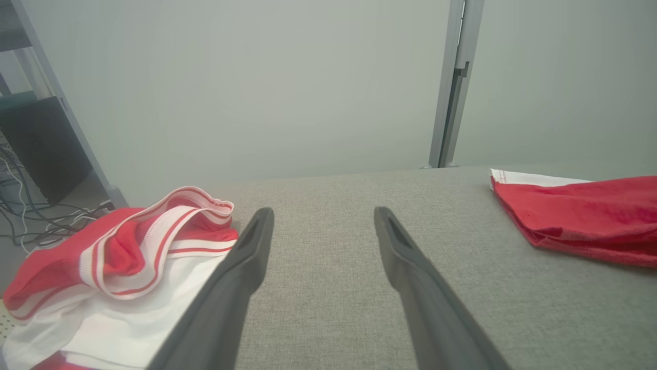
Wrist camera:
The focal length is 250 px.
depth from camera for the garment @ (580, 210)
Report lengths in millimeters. 239 millimeters
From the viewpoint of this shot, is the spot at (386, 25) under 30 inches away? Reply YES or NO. YES
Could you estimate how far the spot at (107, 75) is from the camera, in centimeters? 56.6 centimeters
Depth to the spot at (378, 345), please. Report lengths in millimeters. 170 millimeters
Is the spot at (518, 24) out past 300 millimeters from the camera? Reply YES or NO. YES
